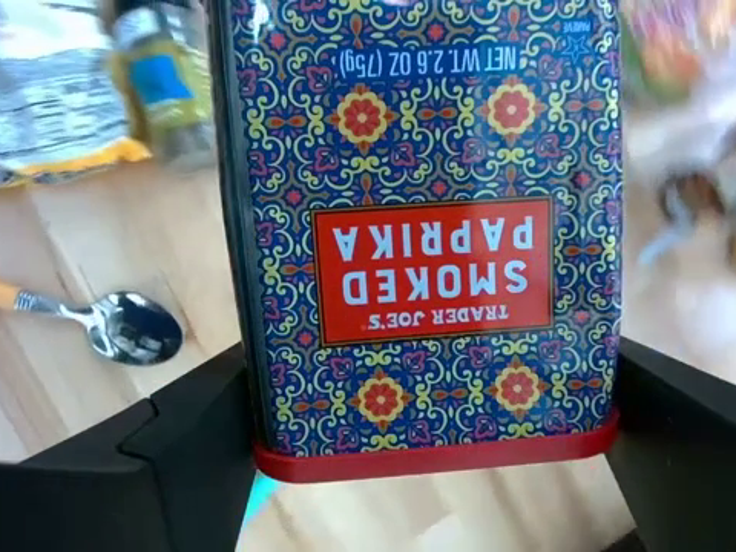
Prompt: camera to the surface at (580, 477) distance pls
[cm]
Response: approximately 34.1 cm

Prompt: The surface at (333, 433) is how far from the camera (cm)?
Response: approximately 8.1 cm

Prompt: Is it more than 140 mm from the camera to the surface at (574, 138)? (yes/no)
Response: no

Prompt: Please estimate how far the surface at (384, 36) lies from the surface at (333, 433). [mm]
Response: approximately 61 mm

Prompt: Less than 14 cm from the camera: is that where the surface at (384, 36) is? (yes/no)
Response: yes

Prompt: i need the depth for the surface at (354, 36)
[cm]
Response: approximately 7.3 cm

